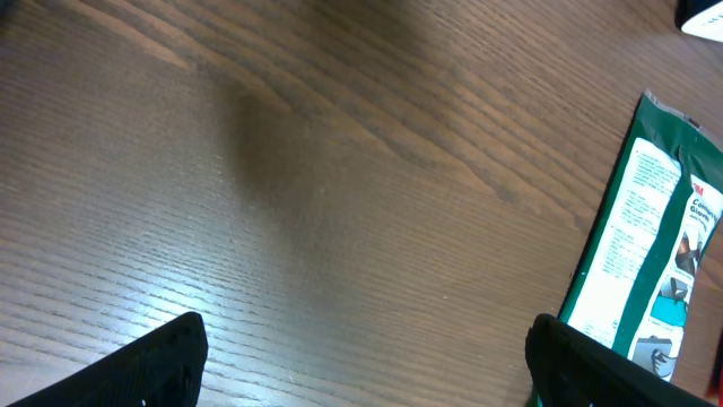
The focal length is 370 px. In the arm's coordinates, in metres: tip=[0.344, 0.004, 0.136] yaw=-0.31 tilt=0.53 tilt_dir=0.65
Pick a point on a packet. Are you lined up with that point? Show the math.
Packet: at (626, 303)
Where the gripper would land: (290, 248)
Offset right in the picture ≈ 0.284 m
Offset up in the picture ≈ -0.058 m
Picture right, in the arm's axes = (cos(yaw), sin(yaw)) = (cos(-0.31), sin(-0.31)) = (0.952, -0.305)
Picture up, in the arm's axes = (-sin(yaw), cos(yaw)) = (0.305, 0.952)
Move = offset right × picture right + offset up × picture up = 0.284 × (0.952, -0.305) + (-0.058) × (0.305, 0.952) = (0.253, -0.142) m
Target = tip + move = (0.344, 0.004) + (0.253, -0.142) = (0.597, -0.138) m
Distance to move = √(0.253² + (-0.142)²) = 0.290 m
Lined up (within 0.02 m)? 0.290 ≥ 0.02, so no
